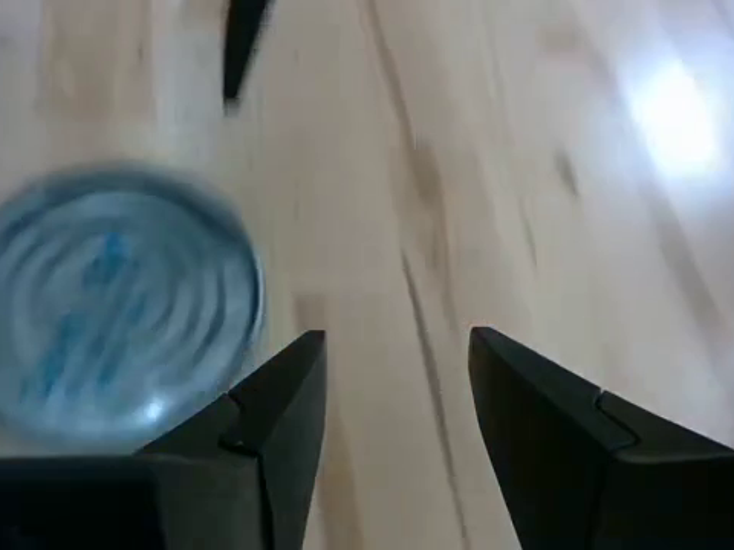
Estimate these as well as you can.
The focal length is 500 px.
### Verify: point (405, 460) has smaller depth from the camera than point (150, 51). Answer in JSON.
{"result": true}

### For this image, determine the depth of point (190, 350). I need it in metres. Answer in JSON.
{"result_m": 0.136}

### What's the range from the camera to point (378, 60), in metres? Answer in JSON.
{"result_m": 0.225}

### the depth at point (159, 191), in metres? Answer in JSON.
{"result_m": 0.150}

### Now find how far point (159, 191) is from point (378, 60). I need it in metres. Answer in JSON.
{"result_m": 0.125}

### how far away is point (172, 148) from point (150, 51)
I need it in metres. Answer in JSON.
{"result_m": 0.049}

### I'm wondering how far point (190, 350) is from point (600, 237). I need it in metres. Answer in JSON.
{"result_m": 0.171}

